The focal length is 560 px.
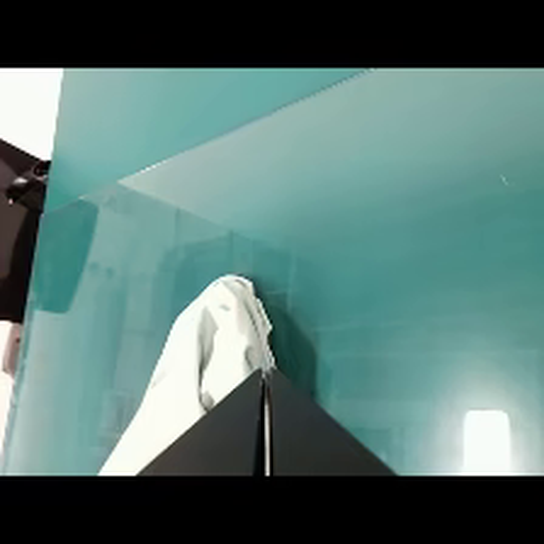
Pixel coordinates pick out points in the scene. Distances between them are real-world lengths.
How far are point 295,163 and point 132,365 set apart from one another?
0.320 meters

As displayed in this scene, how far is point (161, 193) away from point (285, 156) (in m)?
0.217

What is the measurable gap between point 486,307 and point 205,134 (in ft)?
1.398

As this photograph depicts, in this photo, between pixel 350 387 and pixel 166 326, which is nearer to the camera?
pixel 350 387

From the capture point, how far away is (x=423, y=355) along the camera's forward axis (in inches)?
16.97

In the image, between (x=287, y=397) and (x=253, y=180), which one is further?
(x=253, y=180)

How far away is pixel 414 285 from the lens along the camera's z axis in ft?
1.474

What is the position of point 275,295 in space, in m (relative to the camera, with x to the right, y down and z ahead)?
(0.039, -0.007, 0.552)

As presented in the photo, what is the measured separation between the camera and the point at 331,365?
48.9cm

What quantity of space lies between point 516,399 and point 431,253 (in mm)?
129

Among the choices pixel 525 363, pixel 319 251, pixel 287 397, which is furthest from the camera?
pixel 319 251

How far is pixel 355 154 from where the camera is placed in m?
0.520

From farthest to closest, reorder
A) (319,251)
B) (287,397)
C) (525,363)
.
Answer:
(319,251) → (525,363) → (287,397)

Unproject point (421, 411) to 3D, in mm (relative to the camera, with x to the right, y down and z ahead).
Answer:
(141, 83, 424)

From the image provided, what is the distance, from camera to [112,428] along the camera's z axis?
0.702 meters

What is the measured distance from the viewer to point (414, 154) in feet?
1.558

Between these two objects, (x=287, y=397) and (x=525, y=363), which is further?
(x=525, y=363)

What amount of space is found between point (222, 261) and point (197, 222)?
2.99 inches

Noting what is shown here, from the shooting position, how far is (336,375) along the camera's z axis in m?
0.483

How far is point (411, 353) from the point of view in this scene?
43.9 cm

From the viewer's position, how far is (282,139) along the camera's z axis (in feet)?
1.948

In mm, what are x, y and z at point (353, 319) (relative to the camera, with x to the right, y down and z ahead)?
(102, 15, 483)

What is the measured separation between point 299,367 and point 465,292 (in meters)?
0.162
